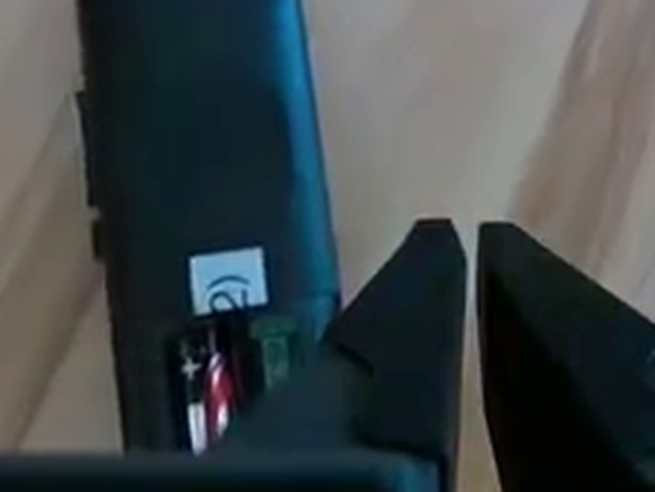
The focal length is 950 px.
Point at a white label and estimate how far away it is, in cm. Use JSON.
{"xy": [222, 272], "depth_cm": 16.1}
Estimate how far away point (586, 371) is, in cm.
7.0
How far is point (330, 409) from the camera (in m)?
0.063
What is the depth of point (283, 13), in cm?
17.5
